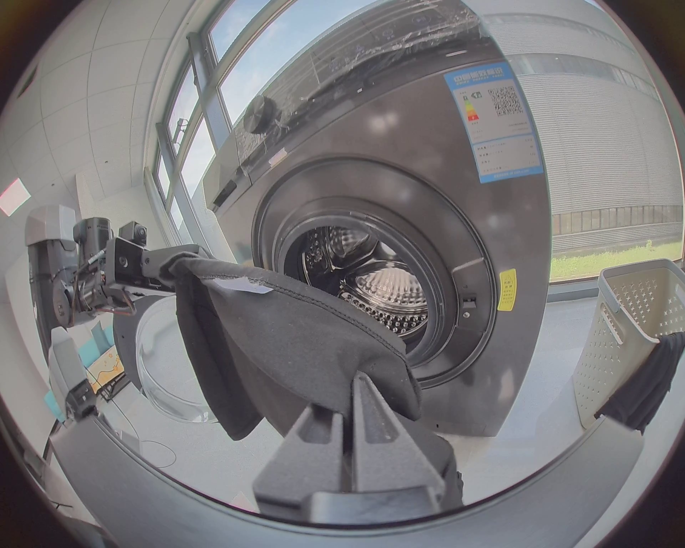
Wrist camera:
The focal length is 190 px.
Query: Is the camera more than 0.22 m away from the surface at [435, 422]? Write 1 for yes and 0 for no.
Result: 1
Query: please estimate depth for the surface at [492, 335]
Reply in plain English.
Result: It's 0.202 m away.
Query: Determine whether the surface at [196, 197] is positioned farther from the camera than the surface at [435, 208]. Write 1 for yes and 0 for no.
Result: 1
Query: Okay, the surface at [399, 226] versus the surface at [400, 293]: which one's closer to the camera? Reply in plain English.
Result: The surface at [399, 226] is nearer the lens.
Query: need distance the surface at [492, 335] to the surface at [435, 422]
Reply in plain English.
Result: They're about 0.341 m apart.
Query: Based on this photo, what's the distance between the surface at [366, 183] and the surface at [399, 226]? Reply in plain English.
Result: Around 0.065 m, point to point.
Query: Estimate depth: the surface at [366, 183]. Reply in plain English.
Result: Looks like 0.204 m.
Query: For the log: distance between the surface at [435, 208] and the surface at [400, 293]? Reply in plain English.
Result: Just about 0.416 m.
